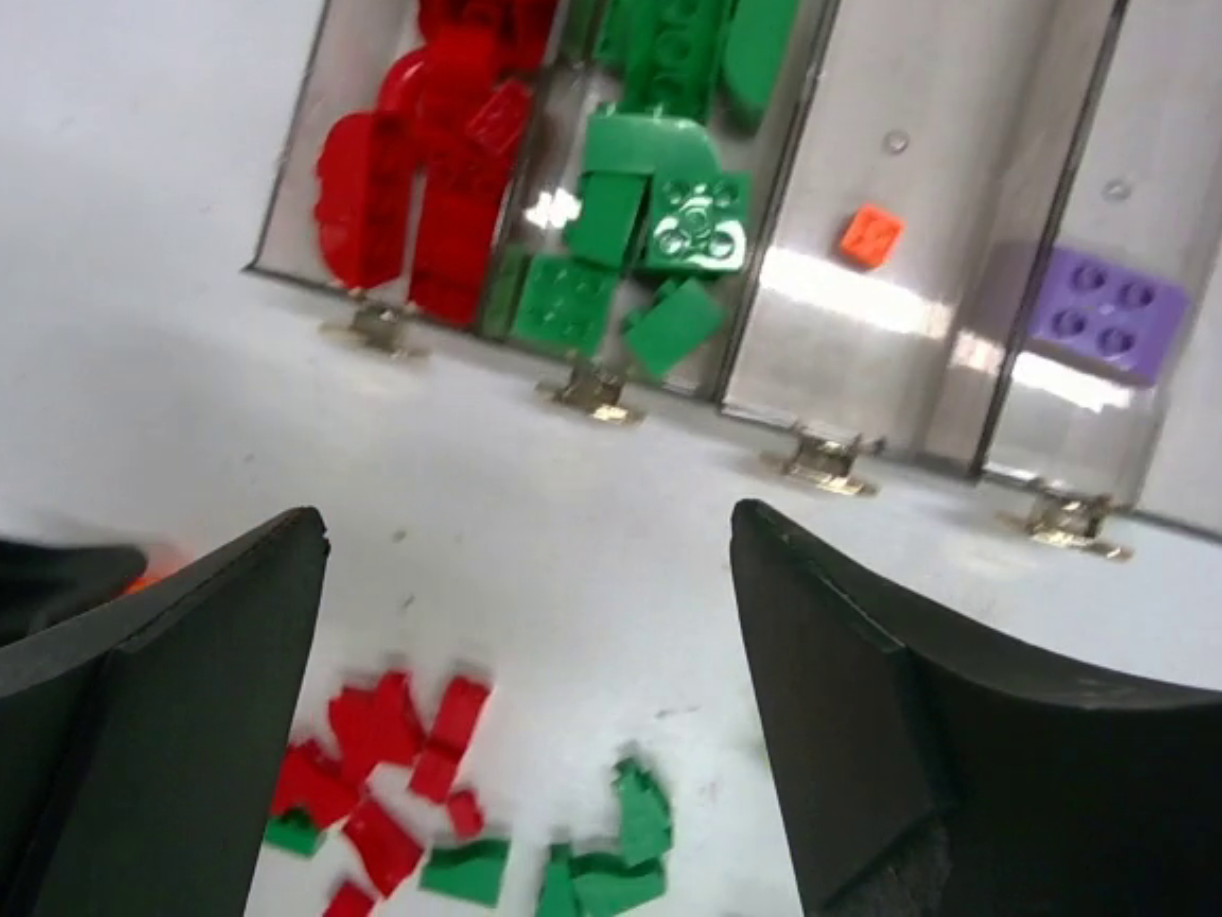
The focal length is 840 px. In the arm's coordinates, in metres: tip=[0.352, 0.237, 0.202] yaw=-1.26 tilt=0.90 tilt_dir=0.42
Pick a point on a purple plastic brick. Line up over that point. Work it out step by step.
Purple plastic brick: at (1110, 313)
Going straight down, the gripper lands at: (604, 473)
Gap right in the image ≈ 0.171 m
Gap up in the image ≈ 0.053 m
Image right, in the arm's axes = (cos(yaw), sin(yaw)) = (cos(-1.26), sin(-1.26)) = (0.306, -0.952)
Image up, in the arm's axes = (-sin(yaw), cos(yaw)) = (0.952, 0.306)
Move = gap right × image right + gap up × image up = 0.171 × (0.306, -0.952) + 0.053 × (0.952, 0.306) = (0.103, -0.147) m
Goal = tip + move = (0.352, 0.237) + (0.103, -0.147) = (0.455, 0.090) m
Length of the move = √(0.103² + (-0.147)²) = 0.179 m
Already lined up (within 0.02 m)? 0.179 ≥ 0.02, so no
